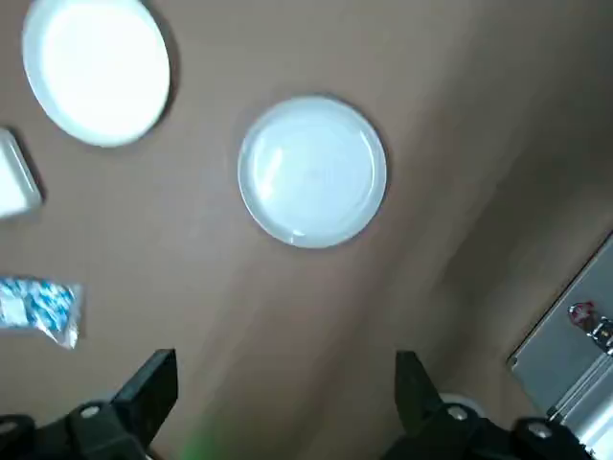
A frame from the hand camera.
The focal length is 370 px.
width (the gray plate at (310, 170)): 18.6 cm
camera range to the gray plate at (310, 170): 47.2 cm
